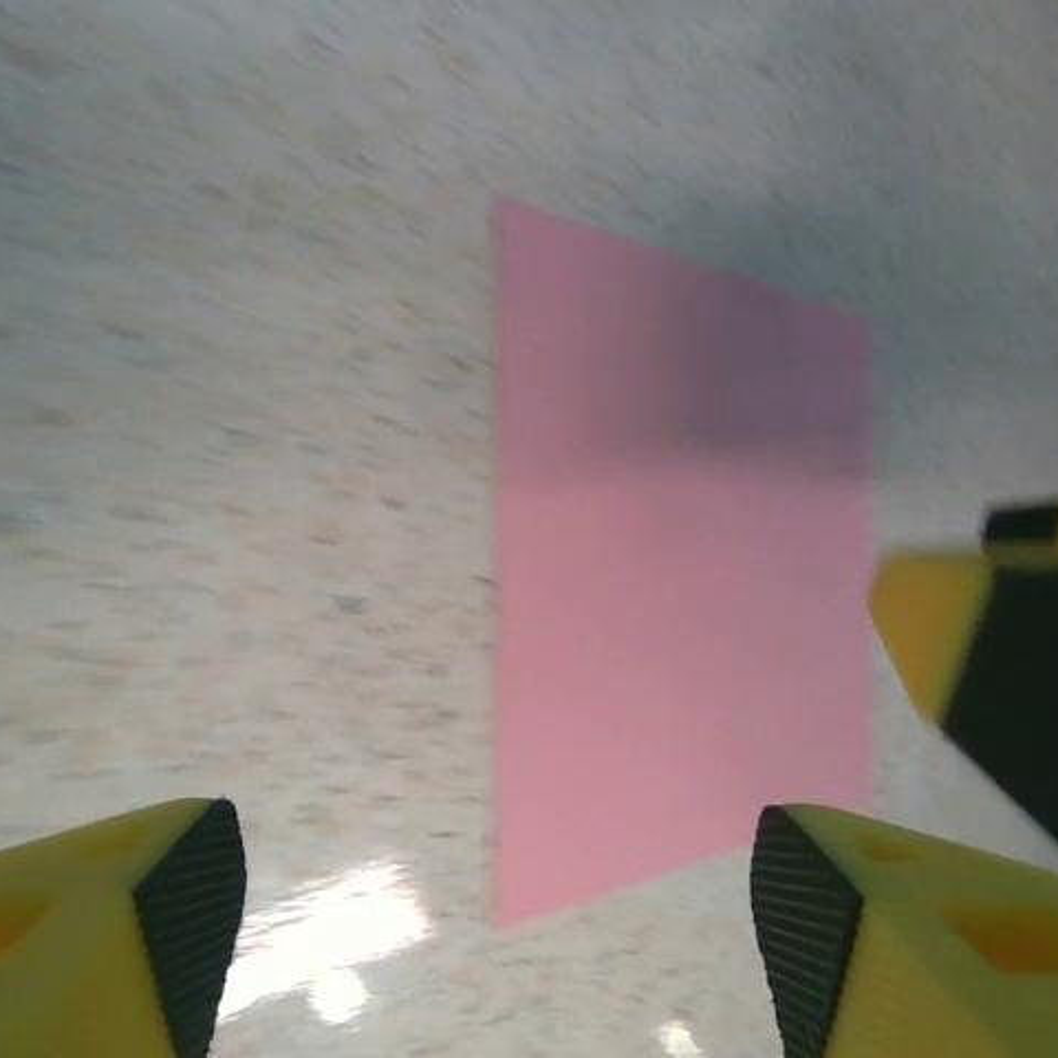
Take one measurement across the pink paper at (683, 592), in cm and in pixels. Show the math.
True span ≈ 18.9 cm
Edges: (683, 261), (683, 865)
Span in the image = 865 − 261 = 604 px
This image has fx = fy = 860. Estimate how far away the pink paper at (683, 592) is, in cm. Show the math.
Distance from the camera = focal length × true span / span in the image = 860 × 18.9 / 604 = 26.9 cm
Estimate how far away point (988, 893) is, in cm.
6.8
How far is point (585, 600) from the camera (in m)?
0.241
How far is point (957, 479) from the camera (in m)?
0.389
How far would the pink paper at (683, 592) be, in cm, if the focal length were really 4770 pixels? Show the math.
Distance from the camera = focal length × true span / span in the image = 4770 × 18.9 / 604 = 149.3 cm
